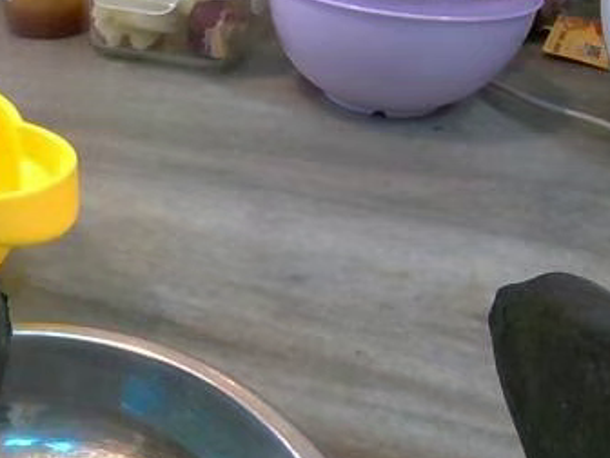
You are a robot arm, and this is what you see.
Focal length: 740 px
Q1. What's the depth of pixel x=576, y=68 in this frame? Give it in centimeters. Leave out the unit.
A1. 45.0

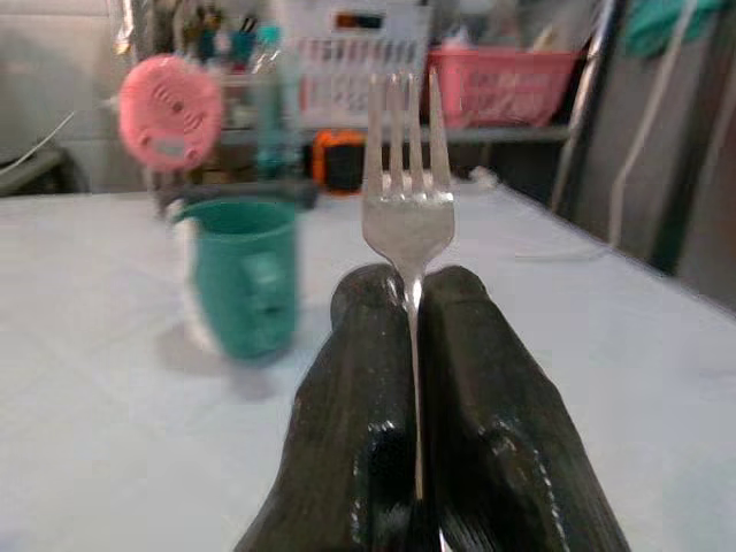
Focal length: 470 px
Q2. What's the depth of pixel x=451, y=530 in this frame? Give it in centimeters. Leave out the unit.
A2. 6.5

